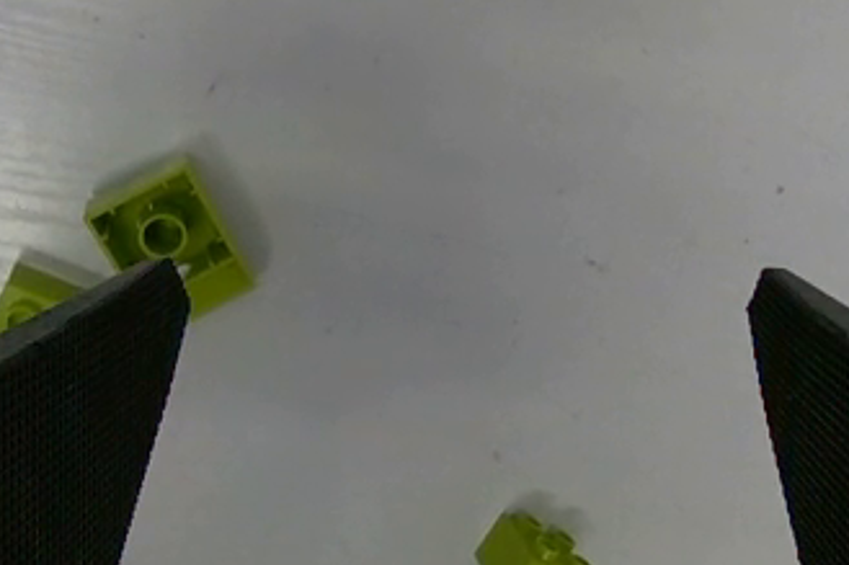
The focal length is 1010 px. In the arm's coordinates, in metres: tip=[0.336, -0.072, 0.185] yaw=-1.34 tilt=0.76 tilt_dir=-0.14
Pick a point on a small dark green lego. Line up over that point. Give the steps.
Small dark green lego: pixel (32, 287)
Where the gripper would land: (303, 118)
Error right in the picture ~ -0.079 m
Error up in the picture ~ -0.044 m
Picture right, in the arm's axes = (cos(yaw), sin(yaw)) = (cos(-1.34), sin(-1.34)) = (0.229, -0.973)
Picture up, in the arm's axes = (-sin(yaw), cos(yaw)) = (0.973, 0.229)
Move = error right * picture right + error up * picture up = -0.079 * (0.229, -0.973) + (-0.044) * (0.973, 0.229) = (-0.061, 0.067) m
Target = tip + move = (0.336, -0.072) + (-0.061, 0.067) = (0.275, -0.005) m
Distance to move = sqrt((-0.061)**2 + 0.067**2) = 0.091 m
Lined up already (within 0.02 m)? 0.091 >= 0.02, so no
